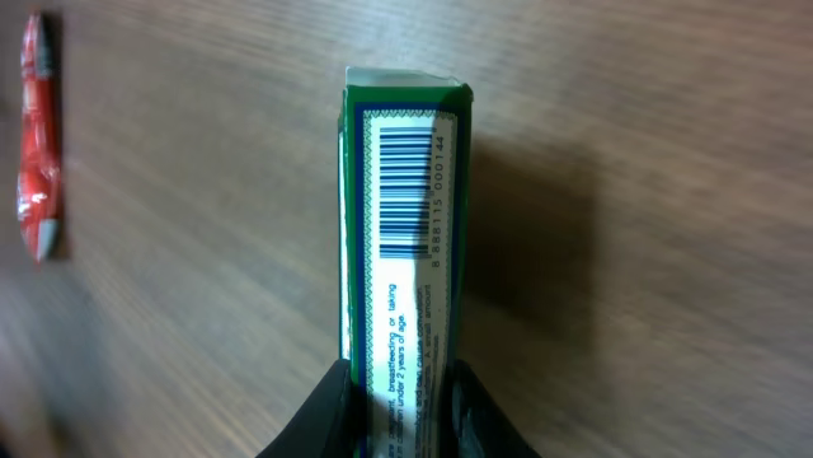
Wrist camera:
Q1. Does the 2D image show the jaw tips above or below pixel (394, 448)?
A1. The jaw tips appear above pixel (394, 448) in the 2D image.

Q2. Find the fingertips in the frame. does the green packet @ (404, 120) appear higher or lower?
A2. In the frame, the green packet @ (404, 120) appears higher than the fingertips.

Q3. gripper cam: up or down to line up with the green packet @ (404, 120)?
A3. That's a move up.

